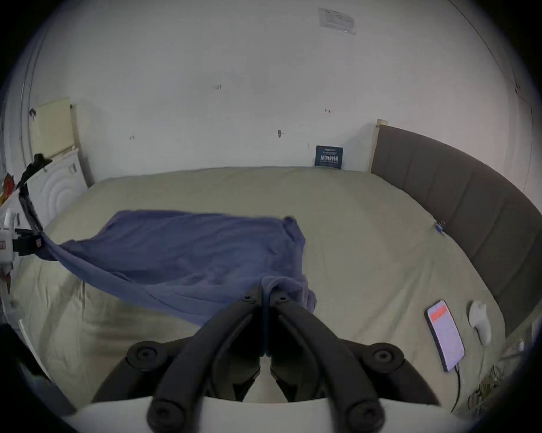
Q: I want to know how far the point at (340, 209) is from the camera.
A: Around 0.512 metres.
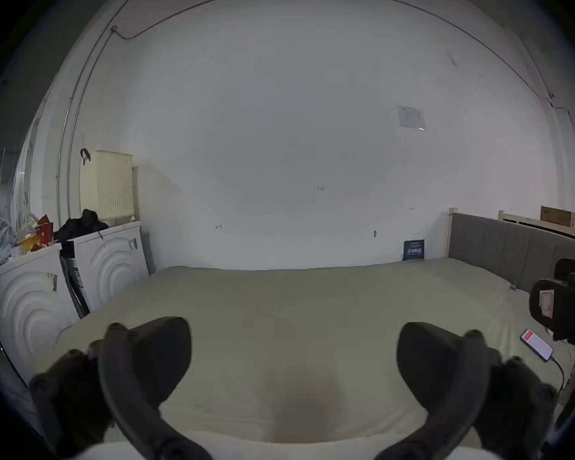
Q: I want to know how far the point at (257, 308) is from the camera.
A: Around 0.672 metres.
